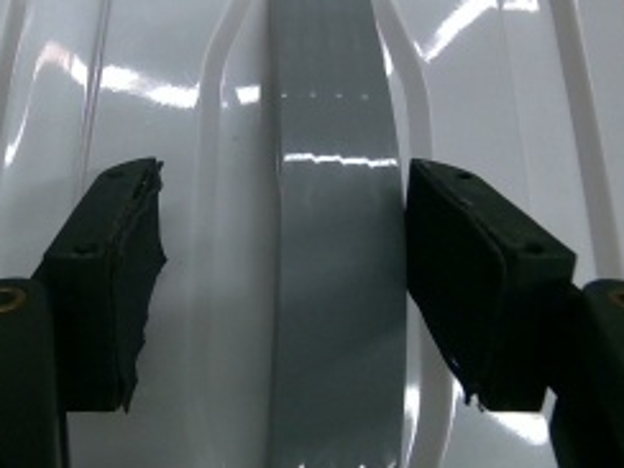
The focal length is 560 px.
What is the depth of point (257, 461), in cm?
11.6
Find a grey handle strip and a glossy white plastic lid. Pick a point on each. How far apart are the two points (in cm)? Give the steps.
Grey handle strip: at (341, 297), depth ≈ 9.4 cm
Glossy white plastic lid: at (93, 67), depth ≈ 13.4 cm
Gap across the image ≈ 7.0 cm
Depth gap = 13.4 - 9.4 = 4.0 cm
Straight-line distance = √(gap across the image² + depth gap²) = √(7.0² + 4.0²) = 8.1 cm
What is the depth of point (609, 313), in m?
0.06
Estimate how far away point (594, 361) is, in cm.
6.1
